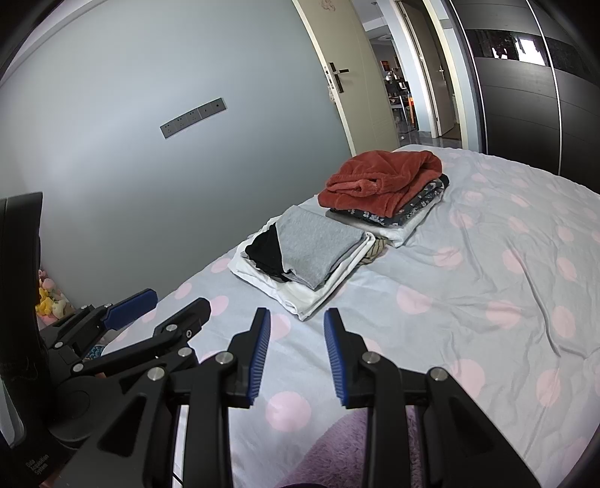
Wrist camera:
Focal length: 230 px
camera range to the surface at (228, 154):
4.5 feet
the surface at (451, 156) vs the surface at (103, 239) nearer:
the surface at (451, 156)
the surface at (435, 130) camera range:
8.6 feet
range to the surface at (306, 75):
4.6 feet
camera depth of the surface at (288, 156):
5.3 feet
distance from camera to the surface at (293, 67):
4.4 feet
